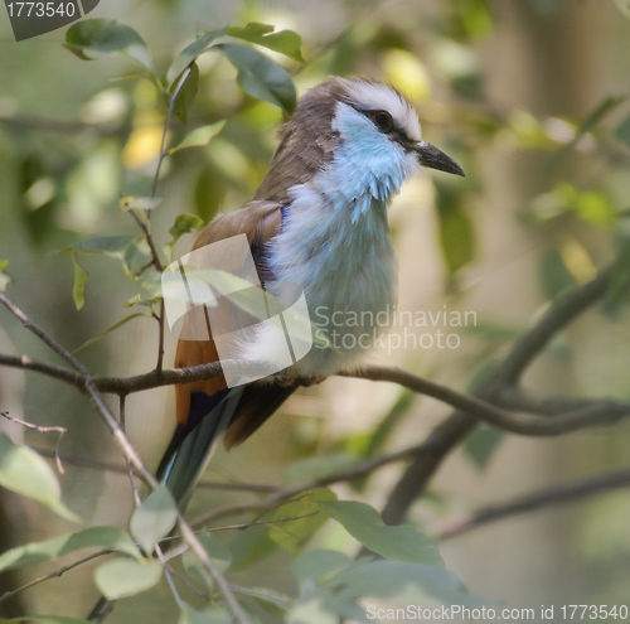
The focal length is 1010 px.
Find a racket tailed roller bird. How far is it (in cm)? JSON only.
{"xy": [309, 255], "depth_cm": 52.3}
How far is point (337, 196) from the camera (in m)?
0.54
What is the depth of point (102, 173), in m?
0.62
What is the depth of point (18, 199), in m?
0.62
